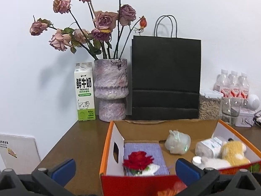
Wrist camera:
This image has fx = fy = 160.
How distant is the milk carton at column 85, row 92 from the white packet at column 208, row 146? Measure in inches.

About 18.8 in.

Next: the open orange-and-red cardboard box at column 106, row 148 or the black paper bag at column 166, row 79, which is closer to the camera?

The open orange-and-red cardboard box.

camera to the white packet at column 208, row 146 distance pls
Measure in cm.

About 33.9 cm.

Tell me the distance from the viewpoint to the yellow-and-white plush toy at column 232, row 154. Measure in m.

About 0.273 m.

